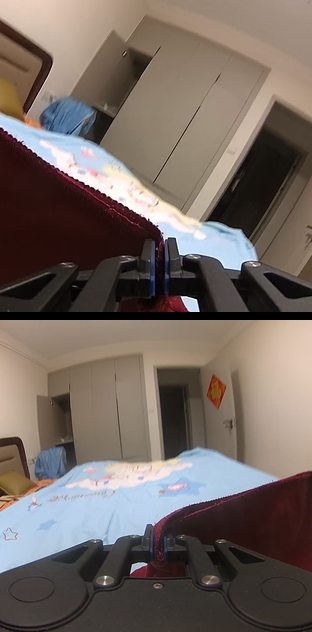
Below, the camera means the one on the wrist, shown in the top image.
How much greater is the camera distance to point (252, 204) than to point (130, 45)? The gap is 0.76 m.
If you measured straight from point (166, 185) to point (23, 89) with a ruler, what would you get? Around 1.70 m, point to point.
Checking: how far is point (54, 146) from my camera right now? The depth is 1.36 m.
How much distance lies between point (130, 45) and point (54, 146), point to point? I get 2.33 m.
What is the Euclidean distance between point (262, 56) and point (296, 98)? Looks like 0.61 m.
From this vantage point, how far off is point (296, 98)? The camera is 2.65 m from point (296, 98).
